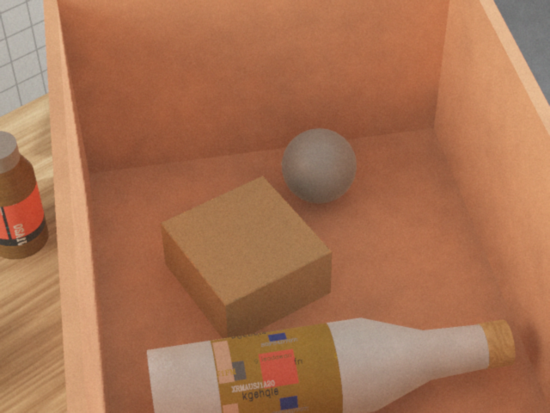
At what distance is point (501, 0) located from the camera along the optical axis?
7.436ft

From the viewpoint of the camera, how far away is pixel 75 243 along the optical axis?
60.8 cm

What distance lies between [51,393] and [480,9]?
387mm

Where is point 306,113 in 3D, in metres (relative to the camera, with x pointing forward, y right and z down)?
(0.872, 0.025, -0.073)

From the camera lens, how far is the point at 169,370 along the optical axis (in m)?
0.673

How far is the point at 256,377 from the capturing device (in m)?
0.673

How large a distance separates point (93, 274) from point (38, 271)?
3.45 inches

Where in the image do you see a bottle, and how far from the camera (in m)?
(320, 366), 0.678 m

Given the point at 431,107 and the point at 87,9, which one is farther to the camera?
the point at 431,107

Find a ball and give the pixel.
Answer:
(319, 165)

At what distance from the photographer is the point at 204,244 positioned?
30.00 inches

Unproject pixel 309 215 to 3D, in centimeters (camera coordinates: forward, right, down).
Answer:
(84.3, 2.6, 0.7)

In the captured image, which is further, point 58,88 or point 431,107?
point 431,107

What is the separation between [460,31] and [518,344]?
22.8cm

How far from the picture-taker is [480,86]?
2.533 ft

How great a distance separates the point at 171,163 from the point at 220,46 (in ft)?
0.391

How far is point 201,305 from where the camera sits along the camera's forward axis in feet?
2.535

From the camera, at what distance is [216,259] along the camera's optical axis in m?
0.753
